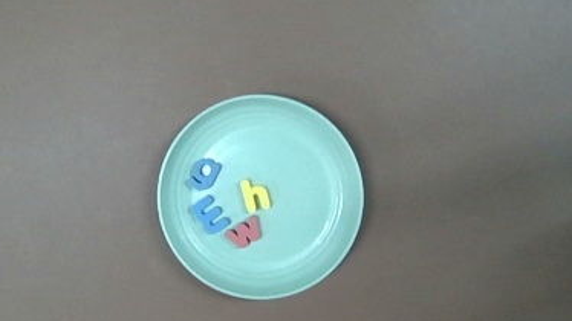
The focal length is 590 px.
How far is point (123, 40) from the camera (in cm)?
59.5
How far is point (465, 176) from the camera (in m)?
0.587
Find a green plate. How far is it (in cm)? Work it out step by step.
Pixel: (273, 142)
Opposite edges: (158, 197), (363, 197)
Size in the image = 363 − 158 = 205 px
True size ≈ 19.9 cm
Distance = focal length × true size ÷ size in the image = 590 × 19.9 ÷ 205 = 57.3 cm
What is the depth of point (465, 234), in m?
0.592
